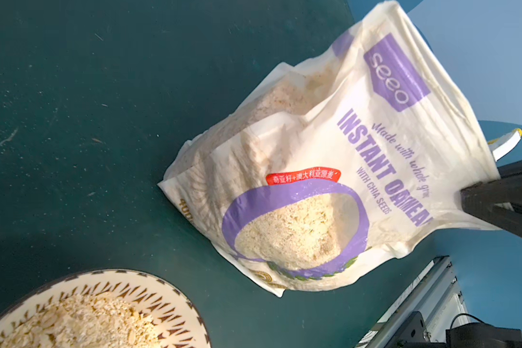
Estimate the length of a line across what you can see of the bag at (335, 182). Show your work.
Real span: about 12.5 cm
Opposite edges: (270, 72), (383, 261)
Span in pixels = sqrt((383 - 270)^2 + (261 - 72)^2) = 220 px
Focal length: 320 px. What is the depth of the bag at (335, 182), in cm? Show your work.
Depth = focal length * real span / span in pixels = 320 * 12.5 / 220 = 18.2 cm
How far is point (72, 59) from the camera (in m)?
0.22
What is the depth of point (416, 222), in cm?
18.5
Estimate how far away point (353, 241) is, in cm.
18.8
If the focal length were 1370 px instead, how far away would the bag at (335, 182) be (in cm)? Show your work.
Depth = focal length * real span / span in pixels = 1370 * 12.5 / 220 = 77.8 cm
